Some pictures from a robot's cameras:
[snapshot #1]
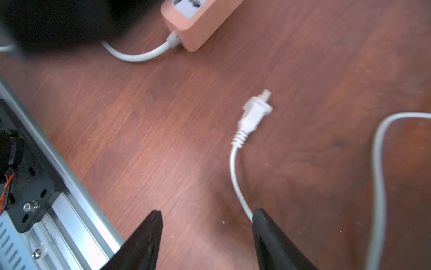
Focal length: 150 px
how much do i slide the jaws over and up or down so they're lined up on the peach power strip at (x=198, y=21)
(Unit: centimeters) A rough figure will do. left 1 centimetre, up 11 centimetres
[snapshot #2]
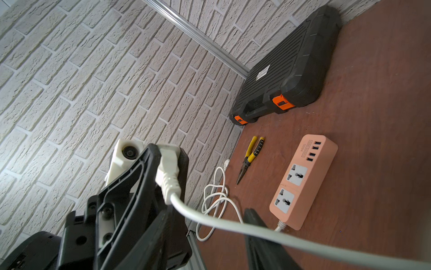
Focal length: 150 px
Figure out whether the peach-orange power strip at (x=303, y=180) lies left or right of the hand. right
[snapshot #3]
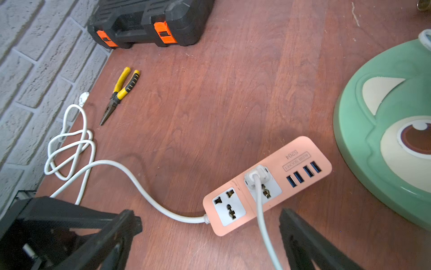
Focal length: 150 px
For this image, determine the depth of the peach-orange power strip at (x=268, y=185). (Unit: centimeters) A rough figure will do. 18 centimetres
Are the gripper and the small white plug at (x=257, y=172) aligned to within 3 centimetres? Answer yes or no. no
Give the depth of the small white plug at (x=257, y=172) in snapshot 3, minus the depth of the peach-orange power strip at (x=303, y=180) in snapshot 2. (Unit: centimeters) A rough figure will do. -8 centimetres
